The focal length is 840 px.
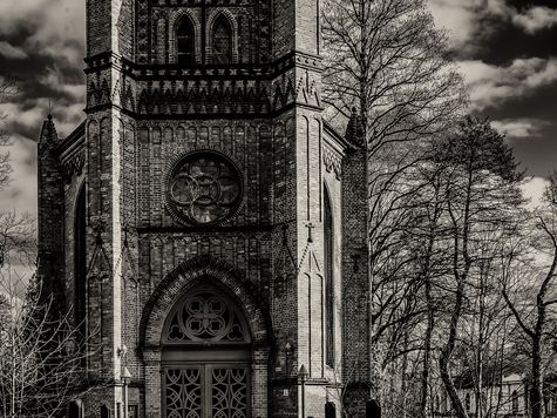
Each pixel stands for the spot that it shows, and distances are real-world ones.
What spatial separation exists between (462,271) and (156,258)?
34.4ft

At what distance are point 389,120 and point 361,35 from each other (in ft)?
9.50

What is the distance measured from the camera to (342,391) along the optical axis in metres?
22.5

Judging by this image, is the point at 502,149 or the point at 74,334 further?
the point at 502,149

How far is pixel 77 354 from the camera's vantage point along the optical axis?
1894cm

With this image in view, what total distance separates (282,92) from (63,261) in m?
7.52

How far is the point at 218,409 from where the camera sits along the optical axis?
19.9 metres

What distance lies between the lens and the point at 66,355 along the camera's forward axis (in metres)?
20.9

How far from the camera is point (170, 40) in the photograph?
21444 millimetres

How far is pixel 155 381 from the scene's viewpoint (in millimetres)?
19646

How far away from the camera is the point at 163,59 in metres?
21.3

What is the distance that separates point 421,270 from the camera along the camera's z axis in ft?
87.5

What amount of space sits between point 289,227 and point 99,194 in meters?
4.58

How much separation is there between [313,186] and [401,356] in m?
12.8

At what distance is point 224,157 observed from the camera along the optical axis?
68.0 ft

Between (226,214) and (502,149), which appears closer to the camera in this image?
(226,214)

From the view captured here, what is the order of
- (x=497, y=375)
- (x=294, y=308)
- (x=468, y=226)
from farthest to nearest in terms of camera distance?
1. (x=468, y=226)
2. (x=294, y=308)
3. (x=497, y=375)

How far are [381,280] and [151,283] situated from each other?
32.2 feet

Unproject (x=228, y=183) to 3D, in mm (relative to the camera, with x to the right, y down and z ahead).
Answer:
(-1259, -626, 20803)

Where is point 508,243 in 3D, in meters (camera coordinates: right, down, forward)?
(7.13, 1.08, 26.97)

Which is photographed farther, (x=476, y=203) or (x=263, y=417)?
(x=476, y=203)

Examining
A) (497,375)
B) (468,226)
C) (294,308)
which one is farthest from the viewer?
(468,226)

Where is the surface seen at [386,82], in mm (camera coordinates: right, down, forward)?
(3454, -4073, 27572)
